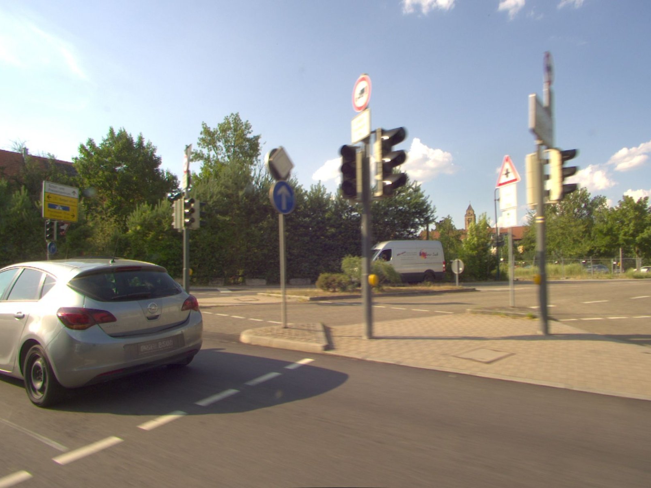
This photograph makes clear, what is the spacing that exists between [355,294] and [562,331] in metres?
7.95

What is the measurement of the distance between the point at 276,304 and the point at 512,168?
308 inches

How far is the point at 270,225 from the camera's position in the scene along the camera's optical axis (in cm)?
2502

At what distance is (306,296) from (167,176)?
36.4 meters

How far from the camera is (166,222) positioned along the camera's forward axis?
23.0m

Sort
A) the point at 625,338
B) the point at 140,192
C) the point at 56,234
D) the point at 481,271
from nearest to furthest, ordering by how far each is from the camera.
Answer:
the point at 625,338 → the point at 56,234 → the point at 481,271 → the point at 140,192

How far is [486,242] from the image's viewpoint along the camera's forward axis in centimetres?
2952

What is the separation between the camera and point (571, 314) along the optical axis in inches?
392

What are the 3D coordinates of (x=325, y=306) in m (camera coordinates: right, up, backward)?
(0.01, -1.83, -12.04)

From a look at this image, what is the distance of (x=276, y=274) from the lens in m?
24.4

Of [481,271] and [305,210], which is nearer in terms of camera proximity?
[305,210]

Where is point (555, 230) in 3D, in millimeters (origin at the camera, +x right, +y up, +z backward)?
(32455, 1779, -55281)

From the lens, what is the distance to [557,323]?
8493 mm

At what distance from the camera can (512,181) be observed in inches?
396

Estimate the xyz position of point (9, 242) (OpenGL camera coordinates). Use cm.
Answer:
(-1739, 8, -2261)

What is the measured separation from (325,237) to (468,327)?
18022 millimetres

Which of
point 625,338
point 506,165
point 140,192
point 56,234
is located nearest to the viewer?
point 625,338

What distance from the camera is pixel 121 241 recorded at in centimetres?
2298

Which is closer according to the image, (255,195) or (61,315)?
(61,315)

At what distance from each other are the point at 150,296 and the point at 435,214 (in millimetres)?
26355

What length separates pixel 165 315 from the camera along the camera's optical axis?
4.26m

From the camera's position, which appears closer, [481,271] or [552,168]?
[552,168]

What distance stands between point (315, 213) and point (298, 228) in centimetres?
155
